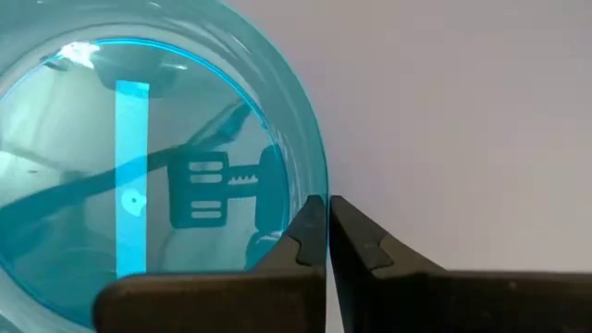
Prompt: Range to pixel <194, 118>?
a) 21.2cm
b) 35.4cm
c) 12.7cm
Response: c

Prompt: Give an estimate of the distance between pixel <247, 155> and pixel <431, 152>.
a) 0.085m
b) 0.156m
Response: a

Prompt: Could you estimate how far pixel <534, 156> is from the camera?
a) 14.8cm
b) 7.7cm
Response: a

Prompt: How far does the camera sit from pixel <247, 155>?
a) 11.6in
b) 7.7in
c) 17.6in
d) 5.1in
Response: d

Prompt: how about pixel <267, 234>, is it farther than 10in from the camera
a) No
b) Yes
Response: a

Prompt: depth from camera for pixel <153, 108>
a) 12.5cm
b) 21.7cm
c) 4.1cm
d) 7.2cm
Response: a

